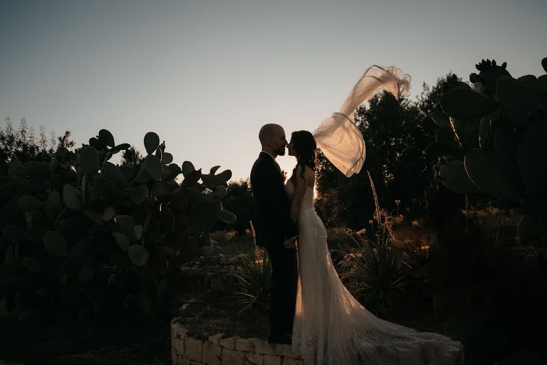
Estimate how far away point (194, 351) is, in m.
4.410
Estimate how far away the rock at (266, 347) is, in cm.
397.5
